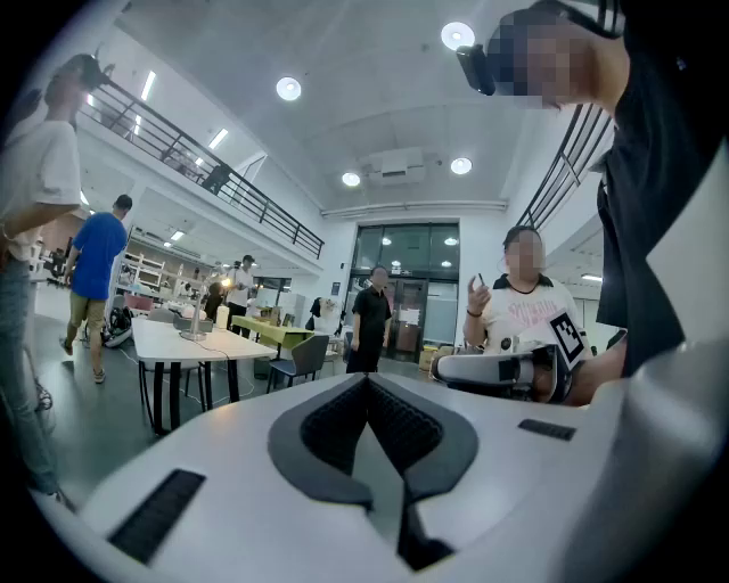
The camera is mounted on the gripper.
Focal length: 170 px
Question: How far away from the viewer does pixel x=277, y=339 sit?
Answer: 190 cm

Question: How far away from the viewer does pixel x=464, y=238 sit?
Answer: 463 cm

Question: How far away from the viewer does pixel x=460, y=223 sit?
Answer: 475 cm

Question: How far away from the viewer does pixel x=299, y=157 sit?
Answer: 422 cm

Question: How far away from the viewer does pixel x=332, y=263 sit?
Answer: 593 cm

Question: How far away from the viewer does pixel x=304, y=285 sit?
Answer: 611 cm

